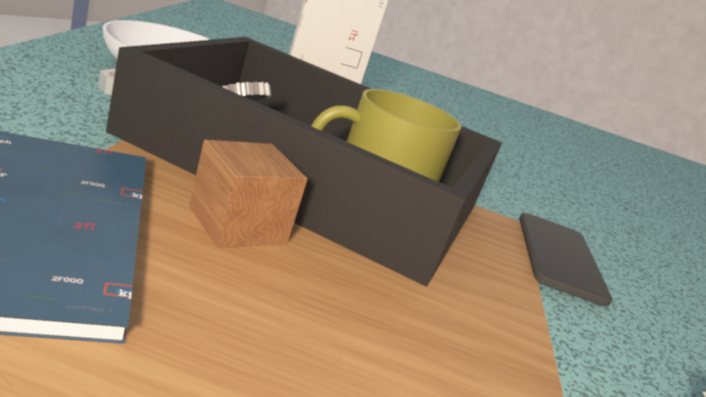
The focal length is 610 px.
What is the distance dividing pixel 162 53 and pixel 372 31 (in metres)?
0.251

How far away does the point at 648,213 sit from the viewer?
82.7 centimetres

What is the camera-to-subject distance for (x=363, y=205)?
1.476ft

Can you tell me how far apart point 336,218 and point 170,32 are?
0.422m

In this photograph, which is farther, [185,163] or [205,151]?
[185,163]

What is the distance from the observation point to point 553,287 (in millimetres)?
514

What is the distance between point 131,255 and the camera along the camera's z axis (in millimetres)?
352

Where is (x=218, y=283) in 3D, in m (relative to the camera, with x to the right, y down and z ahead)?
(-0.083, 0.053, 0.373)

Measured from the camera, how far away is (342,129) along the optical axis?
0.643 meters

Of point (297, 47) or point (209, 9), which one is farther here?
point (209, 9)

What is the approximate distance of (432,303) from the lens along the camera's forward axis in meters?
0.432

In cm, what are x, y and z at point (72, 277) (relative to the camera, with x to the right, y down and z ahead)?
(-14.8, 4.2, 31.9)

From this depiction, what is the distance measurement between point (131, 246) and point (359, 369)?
0.501 ft

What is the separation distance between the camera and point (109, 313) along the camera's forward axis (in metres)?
0.303

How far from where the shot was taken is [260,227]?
42.0 cm

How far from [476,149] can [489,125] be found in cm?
42.4

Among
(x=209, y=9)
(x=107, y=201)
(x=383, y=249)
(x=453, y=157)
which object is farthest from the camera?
(x=209, y=9)

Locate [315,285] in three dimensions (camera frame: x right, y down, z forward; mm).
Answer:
(-25, 58, 406)

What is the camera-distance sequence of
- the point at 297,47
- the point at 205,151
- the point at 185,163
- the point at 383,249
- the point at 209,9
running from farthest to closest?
the point at 209,9 > the point at 297,47 > the point at 185,163 > the point at 383,249 > the point at 205,151

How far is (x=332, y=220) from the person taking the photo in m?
0.463

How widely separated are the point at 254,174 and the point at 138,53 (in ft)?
0.568

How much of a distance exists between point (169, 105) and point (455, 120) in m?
0.239

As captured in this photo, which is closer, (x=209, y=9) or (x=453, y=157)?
(x=453, y=157)
